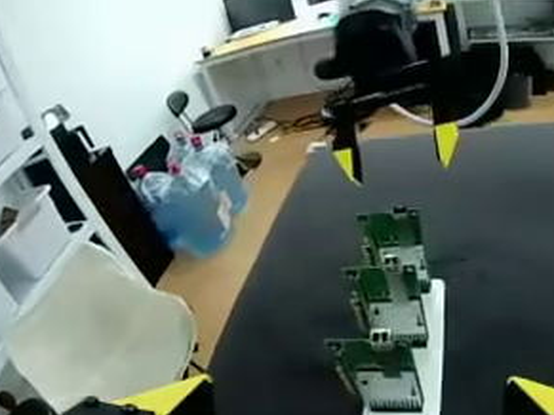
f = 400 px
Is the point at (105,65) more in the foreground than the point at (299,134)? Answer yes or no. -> yes
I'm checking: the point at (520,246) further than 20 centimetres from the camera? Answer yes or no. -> yes
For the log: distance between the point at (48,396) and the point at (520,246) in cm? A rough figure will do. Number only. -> 127
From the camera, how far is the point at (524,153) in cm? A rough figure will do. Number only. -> 62
